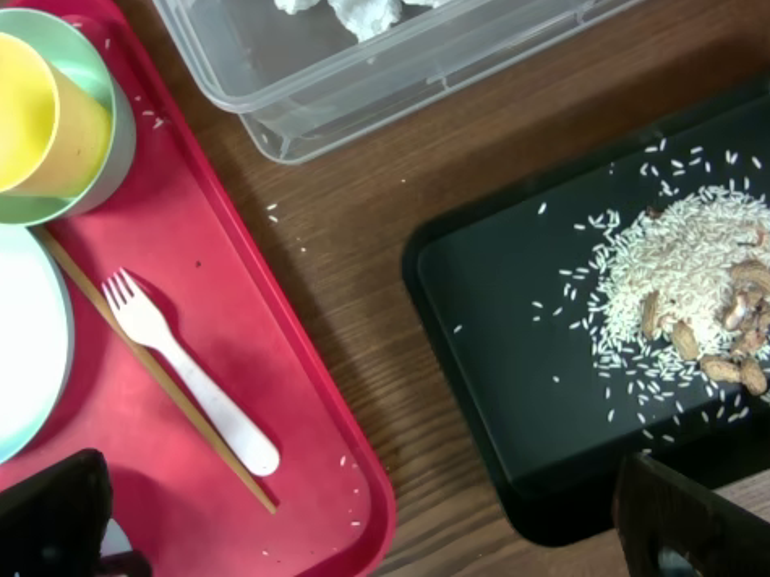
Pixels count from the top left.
To aim at the green bowl seen at [36, 26], where should the TCP go, across and up or down?
[a] left 17.8 centimeters, then up 8.1 centimeters
[b] right 17.8 centimeters, then up 8.1 centimeters
[c] right 17.8 centimeters, then down 8.1 centimeters
[d] left 17.8 centimeters, then down 8.1 centimeters
[a] left 17.8 centimeters, then up 8.1 centimeters
Is 59 centimeters more than the distance from the fingertips to the red serving tray seen at [166, 230]?
[a] Yes
[b] No
[a] Yes
Is the yellow cup seen at [7, 125] left or right of the robot hand?
[a] left
[b] right
[a] left
Ignoring left-right and up-down, how far ahead of the fingers along the approach axis is the green bowl seen at [36, 26]?
[a] 14.3 centimeters
[b] 24.2 centimeters
[c] 69.1 centimeters
[d] 40.9 centimeters
[b] 24.2 centimeters
